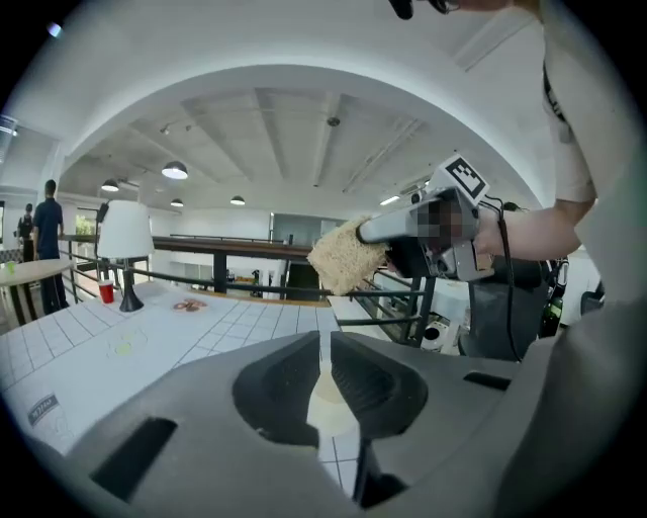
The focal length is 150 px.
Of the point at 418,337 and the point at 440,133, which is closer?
the point at 418,337

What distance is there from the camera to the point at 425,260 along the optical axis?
0.198m

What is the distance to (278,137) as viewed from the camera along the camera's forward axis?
3.357 metres

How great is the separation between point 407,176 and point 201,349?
5880 mm

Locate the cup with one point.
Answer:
[329,406]

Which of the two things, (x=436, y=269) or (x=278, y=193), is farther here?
(x=278, y=193)

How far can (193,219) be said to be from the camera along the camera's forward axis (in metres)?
5.433

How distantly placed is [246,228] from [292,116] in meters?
4.592

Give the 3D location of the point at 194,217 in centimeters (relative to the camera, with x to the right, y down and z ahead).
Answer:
(-568.3, -174.8, 542.9)

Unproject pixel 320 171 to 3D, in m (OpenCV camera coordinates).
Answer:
(-0.099, -3.039, 5.021)

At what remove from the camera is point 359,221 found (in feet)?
0.586

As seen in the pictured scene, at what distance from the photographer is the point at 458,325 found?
2.672 ft

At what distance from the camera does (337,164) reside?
176.98 inches

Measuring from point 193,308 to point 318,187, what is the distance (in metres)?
6.280

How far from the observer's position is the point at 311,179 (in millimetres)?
5851

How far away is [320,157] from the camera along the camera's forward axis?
3967 mm

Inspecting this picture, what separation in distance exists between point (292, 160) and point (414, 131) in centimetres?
370.5

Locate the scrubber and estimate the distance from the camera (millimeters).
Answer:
(346, 258), 180 millimeters

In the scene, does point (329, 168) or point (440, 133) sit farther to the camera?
point (329, 168)
